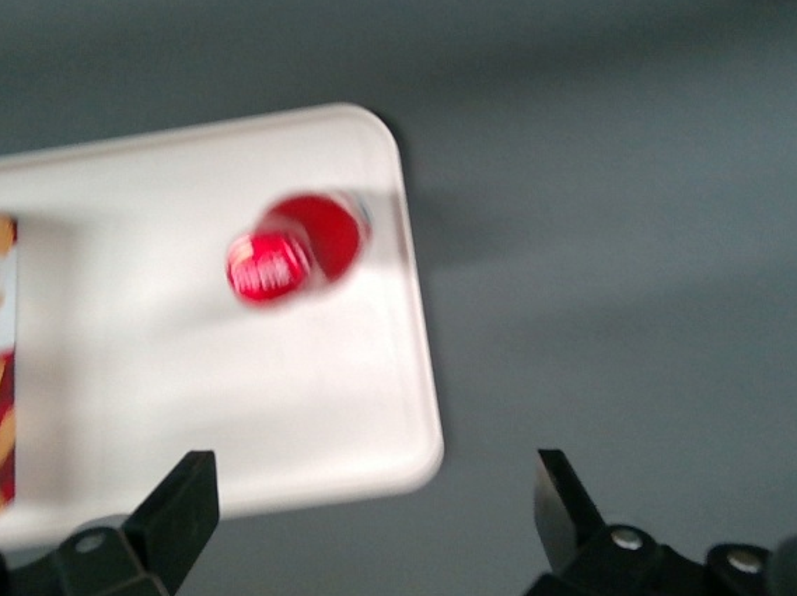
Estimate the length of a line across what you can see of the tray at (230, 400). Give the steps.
Real size ≈ 28.2 cm
Edge pixels: (18, 348), (417, 291)
Apparent size = √((417 - 18)² + (348 - 291)²) = 403 px
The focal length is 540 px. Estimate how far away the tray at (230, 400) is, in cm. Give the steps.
Depth = focal length × real size / apparent size = 540 × 28.2 / 403 = 37.8 cm
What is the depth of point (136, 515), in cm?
10.8
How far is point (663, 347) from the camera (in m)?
0.38
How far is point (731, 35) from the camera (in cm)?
35.6
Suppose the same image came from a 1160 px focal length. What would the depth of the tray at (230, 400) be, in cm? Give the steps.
Depth = focal length × real size / apparent size = 1160 × 28.2 / 403 = 81.2 cm
